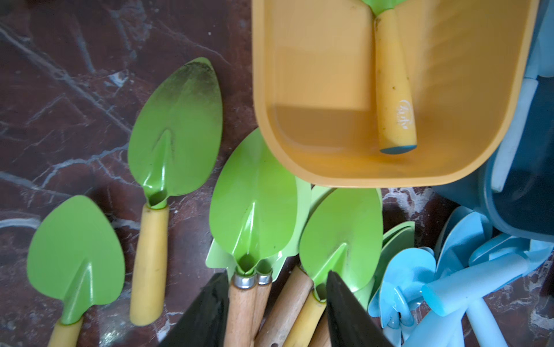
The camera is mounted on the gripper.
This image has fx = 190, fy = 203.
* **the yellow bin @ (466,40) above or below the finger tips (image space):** Above.
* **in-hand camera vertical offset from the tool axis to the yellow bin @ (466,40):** 10.5 centimeters up.
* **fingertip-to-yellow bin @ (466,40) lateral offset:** 14.1 centimeters right.
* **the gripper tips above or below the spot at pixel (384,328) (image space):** Above.
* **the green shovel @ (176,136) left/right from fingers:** 7.2 centimeters left.
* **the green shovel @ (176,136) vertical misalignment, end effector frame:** 4.6 centimeters up.
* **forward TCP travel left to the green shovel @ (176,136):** 7.4 centimeters.
